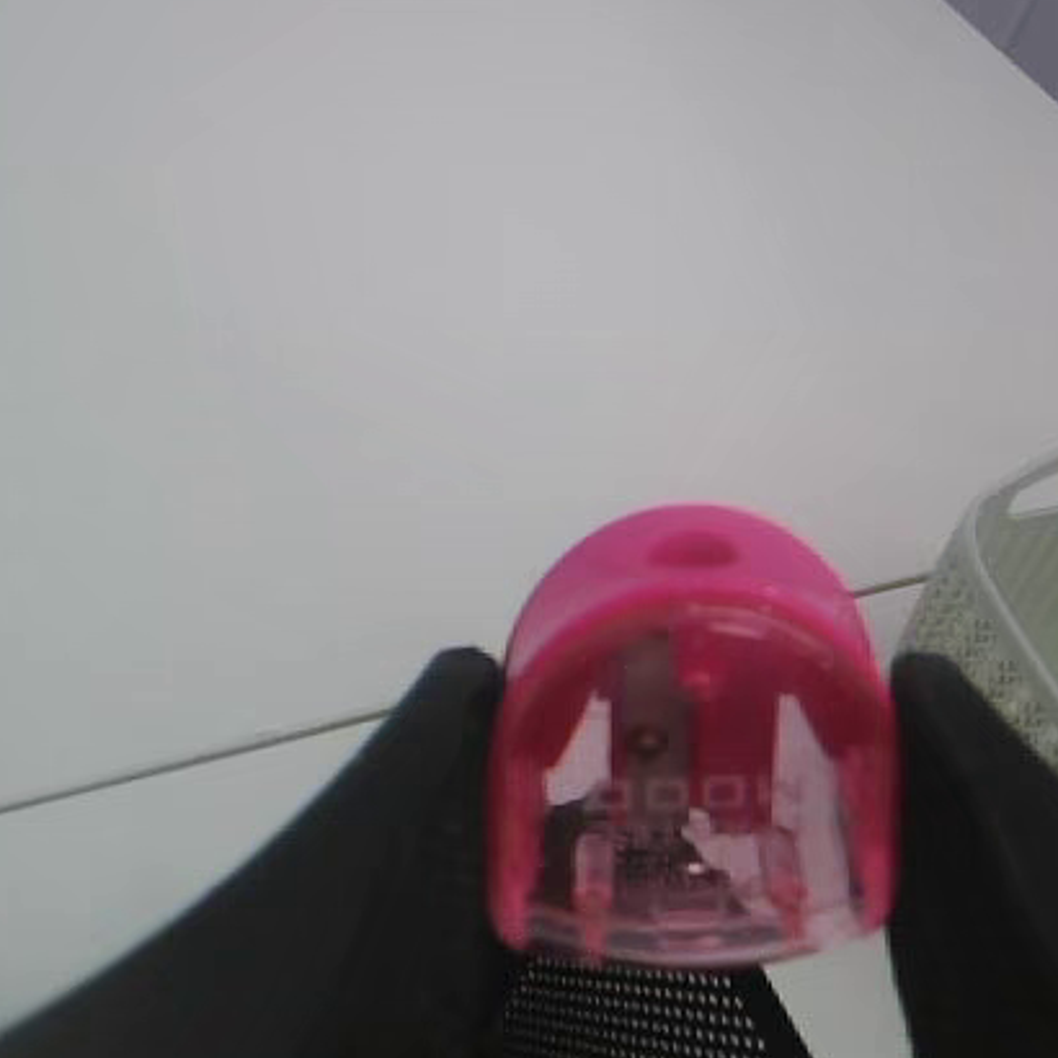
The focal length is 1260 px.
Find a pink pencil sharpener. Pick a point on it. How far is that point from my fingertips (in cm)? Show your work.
Where the fingertips would meet: pixel (694, 745), depth ~ 12.0 cm
Pink pencil sharpener: pixel (695, 757), depth ~ 10.6 cm
Forward = object depth - fingertip depth = 10.6 - 12.0 = -1.4 cm
Right of the fingertips ~ 0.0 cm
Down from the fingertips ~ -0.3 cm
Straight-line distance = sqrt(forward**2 + right**2 + down**2) = sqrt((-1.4)**2 + 0.0**2 + (-0.3)**2) = 1.4 cm
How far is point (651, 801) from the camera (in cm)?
10.7
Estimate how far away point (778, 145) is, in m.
0.627
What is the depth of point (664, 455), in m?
0.417
